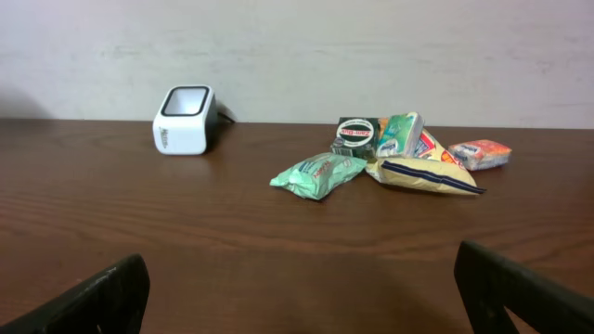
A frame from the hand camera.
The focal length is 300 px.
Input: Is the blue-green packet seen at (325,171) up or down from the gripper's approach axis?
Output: down
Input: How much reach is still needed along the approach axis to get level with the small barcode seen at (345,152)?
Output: 34cm
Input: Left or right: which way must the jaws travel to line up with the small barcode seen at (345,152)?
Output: right
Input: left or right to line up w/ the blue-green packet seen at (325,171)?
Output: right
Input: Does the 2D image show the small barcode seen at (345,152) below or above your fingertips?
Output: above
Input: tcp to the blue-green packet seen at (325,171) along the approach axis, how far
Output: 29cm
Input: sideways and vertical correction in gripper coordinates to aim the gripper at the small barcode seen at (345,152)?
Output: right: 7cm; down: 9cm
